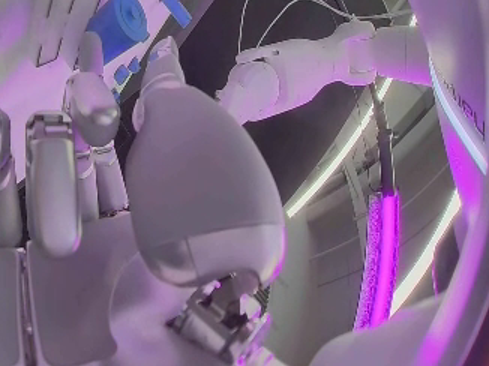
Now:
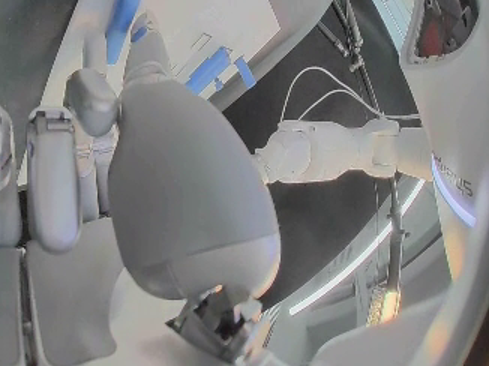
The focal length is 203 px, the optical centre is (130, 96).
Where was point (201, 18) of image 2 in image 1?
out of view
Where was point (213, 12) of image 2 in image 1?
out of view
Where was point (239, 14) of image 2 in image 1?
out of view
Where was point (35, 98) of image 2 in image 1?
out of view
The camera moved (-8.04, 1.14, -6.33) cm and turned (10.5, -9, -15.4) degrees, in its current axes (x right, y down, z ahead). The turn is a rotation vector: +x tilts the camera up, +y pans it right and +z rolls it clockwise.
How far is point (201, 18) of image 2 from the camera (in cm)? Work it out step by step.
In image 1: out of view, so can't triangulate
Depth by eye ≈ 17.9 cm
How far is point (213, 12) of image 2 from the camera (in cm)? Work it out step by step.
In image 1: out of view, so can't triangulate
Depth by eye ≈ 17.9 cm
